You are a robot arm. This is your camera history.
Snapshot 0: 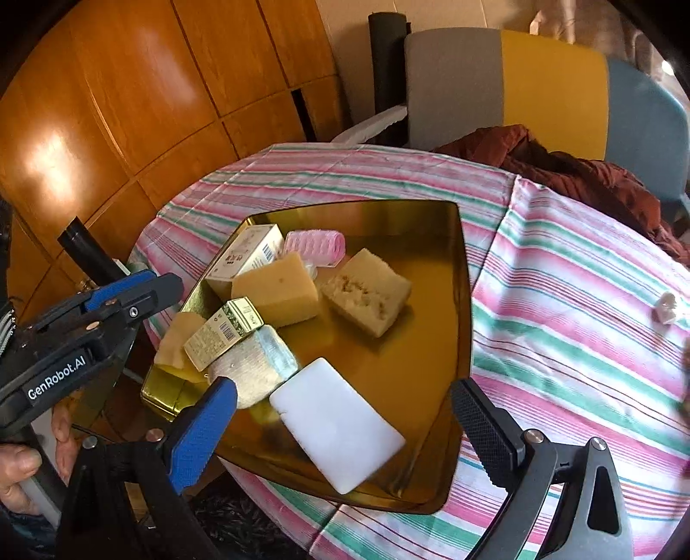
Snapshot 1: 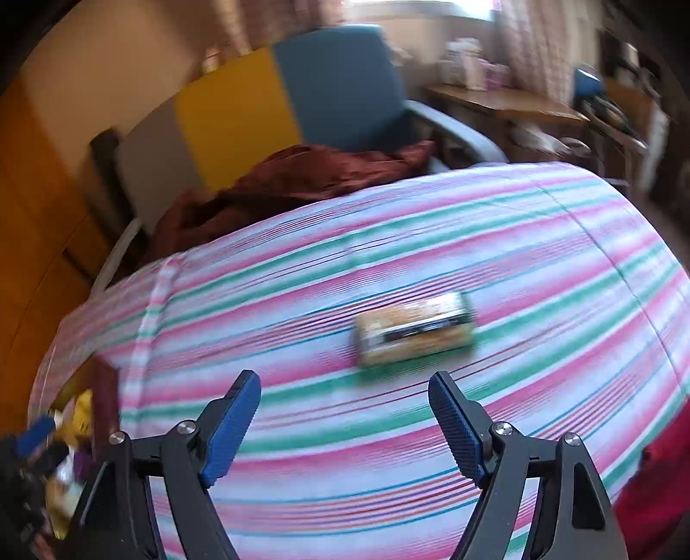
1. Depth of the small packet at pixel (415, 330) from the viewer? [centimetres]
22 cm or so.
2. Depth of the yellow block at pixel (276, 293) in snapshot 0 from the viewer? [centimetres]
Approximately 23 cm.
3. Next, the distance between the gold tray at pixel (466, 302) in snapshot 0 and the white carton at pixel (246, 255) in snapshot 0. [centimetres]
roughly 22 cm
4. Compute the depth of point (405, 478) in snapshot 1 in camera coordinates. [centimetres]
16 cm.
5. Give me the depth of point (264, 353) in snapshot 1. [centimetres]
26 cm from the camera.
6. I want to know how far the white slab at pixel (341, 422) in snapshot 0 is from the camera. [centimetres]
17 cm, roughly.
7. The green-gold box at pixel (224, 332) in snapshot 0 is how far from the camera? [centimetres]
Roughly 20 cm.
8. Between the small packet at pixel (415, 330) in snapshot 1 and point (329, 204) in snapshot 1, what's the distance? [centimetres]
That's roughly 26 cm.
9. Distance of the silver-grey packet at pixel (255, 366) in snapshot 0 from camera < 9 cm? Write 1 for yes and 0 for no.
0
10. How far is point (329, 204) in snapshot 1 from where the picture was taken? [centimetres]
Estimated at 39 cm.
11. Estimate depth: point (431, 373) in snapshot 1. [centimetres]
About 21 cm.
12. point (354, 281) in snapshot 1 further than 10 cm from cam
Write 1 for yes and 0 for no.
1
